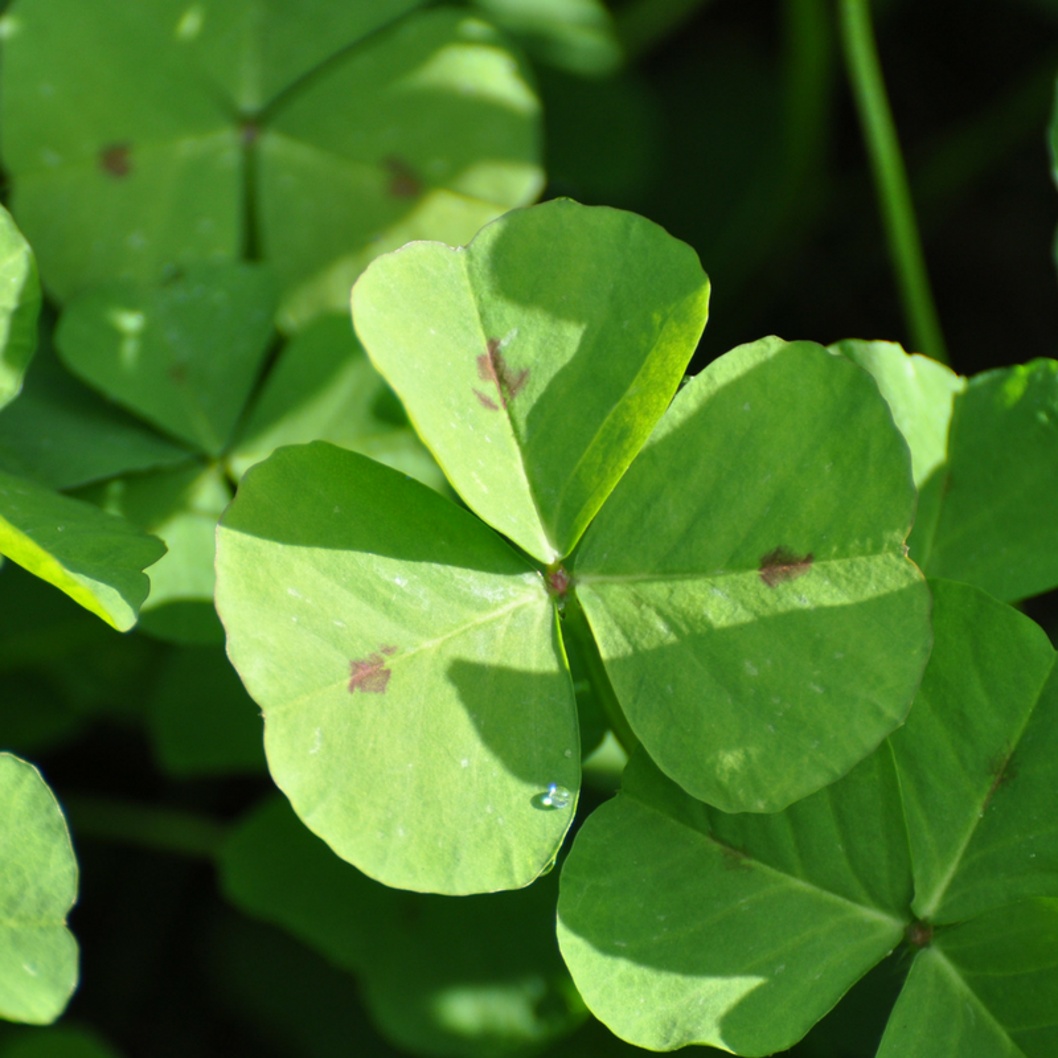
To grasp the green leaflet at <761, 577>, what opening width is needed?
2.3 centimeters or so.

Please work out how wide the green foliage at <651, 587> is.
3.4 centimeters wide.

Compute the norm of the vector from the green stem at <597, 671> to the green foliage at <651, 587>.
Roughly 0.7 centimeters.

